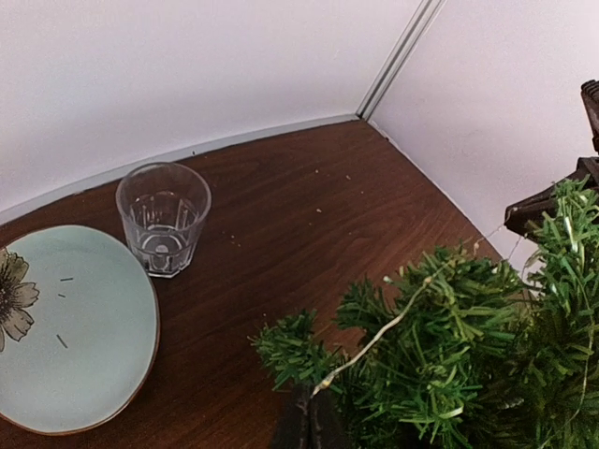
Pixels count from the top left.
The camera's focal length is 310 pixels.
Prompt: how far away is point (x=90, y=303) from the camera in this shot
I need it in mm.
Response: Depth: 237 mm.

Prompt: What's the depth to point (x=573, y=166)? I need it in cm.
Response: I'd say 46.1 cm.

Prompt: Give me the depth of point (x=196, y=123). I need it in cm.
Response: Roughly 41.8 cm.

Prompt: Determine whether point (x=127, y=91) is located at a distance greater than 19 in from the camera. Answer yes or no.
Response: No

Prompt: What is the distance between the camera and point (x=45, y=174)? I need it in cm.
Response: It's about 28.0 cm away.

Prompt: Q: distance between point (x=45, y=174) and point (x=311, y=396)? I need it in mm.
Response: Around 389 mm.

